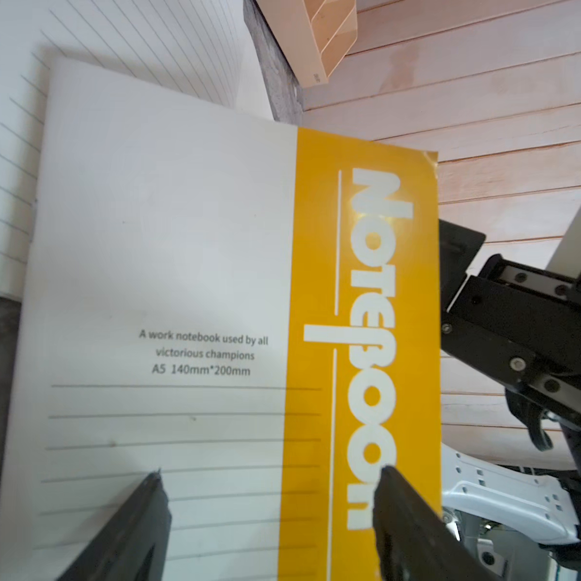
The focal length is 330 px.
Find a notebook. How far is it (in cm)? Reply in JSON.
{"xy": [227, 356], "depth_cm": 10.4}
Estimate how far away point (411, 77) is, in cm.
54.6
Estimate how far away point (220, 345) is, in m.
0.103
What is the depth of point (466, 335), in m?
0.187
